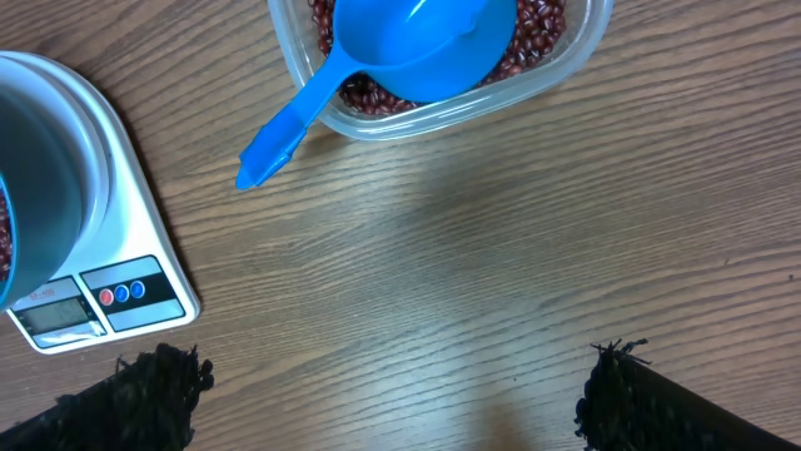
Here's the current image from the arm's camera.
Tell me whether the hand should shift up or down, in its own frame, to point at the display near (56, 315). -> In the gripper's frame, the vertical direction toward the display near (56, 315) is down.
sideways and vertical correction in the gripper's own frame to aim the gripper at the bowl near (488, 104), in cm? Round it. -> The alignment correction needed for the bowl near (488, 104) in the gripper's frame is 5 centimetres to the right and 4 centimetres up.
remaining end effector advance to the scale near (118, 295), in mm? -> Roughly 186 millimetres ahead of the tips.
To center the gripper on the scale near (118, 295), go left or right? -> From what I can see, left.
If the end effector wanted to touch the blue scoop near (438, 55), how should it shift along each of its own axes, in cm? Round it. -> Move 2 centimetres to the right, 6 centimetres up and 12 centimetres forward.
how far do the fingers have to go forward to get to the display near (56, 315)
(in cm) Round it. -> 19 centimetres.
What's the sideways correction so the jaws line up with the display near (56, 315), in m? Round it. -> 0.27 metres to the left, roughly.
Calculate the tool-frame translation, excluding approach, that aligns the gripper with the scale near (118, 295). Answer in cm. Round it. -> To line the gripper up with the scale near (118, 295) in its own frame, it should move 22 centimetres to the left and 11 centimetres down.
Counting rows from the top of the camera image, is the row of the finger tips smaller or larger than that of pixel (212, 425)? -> The row number is smaller for the finger tips.
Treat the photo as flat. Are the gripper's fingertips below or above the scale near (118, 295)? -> The gripper's fingertips appear below the scale near (118, 295) in the photo.
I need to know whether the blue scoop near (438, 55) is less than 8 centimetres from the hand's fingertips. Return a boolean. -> false
